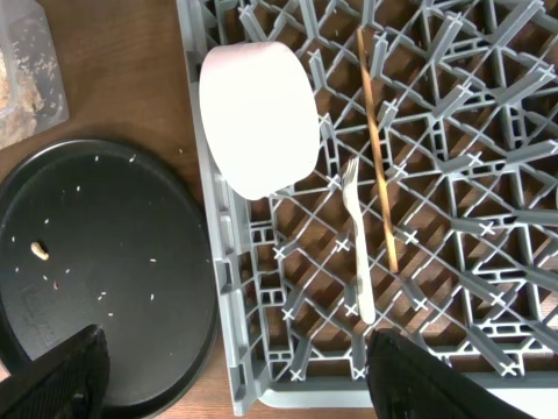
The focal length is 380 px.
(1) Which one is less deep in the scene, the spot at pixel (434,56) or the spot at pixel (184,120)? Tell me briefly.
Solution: The spot at pixel (434,56).
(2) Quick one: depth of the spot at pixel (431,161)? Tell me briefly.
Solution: Roughly 382 mm.
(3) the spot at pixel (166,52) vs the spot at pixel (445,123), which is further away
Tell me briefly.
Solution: The spot at pixel (166,52).
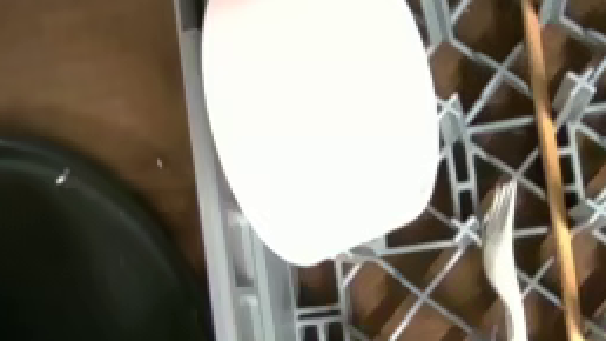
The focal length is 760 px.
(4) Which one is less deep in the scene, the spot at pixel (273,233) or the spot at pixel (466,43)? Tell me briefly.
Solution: The spot at pixel (273,233).
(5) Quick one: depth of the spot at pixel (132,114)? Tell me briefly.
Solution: Roughly 464 mm.
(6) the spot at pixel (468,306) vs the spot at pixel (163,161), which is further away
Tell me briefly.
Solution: The spot at pixel (163,161).
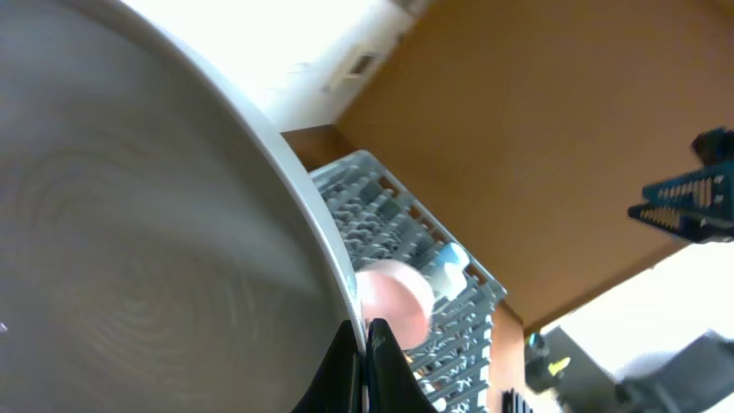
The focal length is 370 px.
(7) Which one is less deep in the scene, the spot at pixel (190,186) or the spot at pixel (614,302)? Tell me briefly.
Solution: The spot at pixel (190,186).
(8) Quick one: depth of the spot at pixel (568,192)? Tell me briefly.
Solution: Roughly 881 mm.
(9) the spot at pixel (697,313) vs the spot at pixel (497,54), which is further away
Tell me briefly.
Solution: The spot at pixel (697,313).
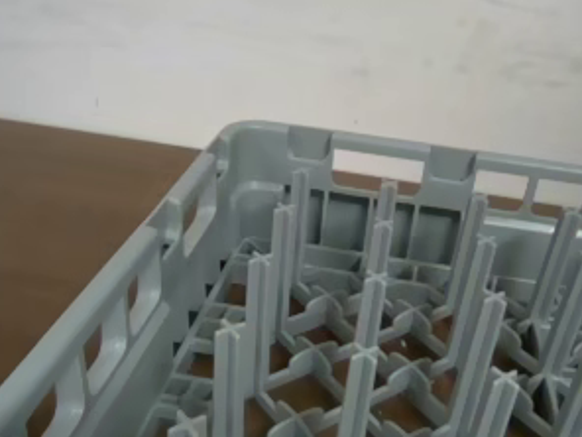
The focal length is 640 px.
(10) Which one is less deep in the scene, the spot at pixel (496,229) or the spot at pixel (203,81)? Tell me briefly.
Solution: The spot at pixel (496,229).
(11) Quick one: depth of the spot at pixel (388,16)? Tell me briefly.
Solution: Roughly 565 mm.
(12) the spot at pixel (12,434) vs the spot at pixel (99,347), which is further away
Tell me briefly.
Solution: The spot at pixel (99,347).
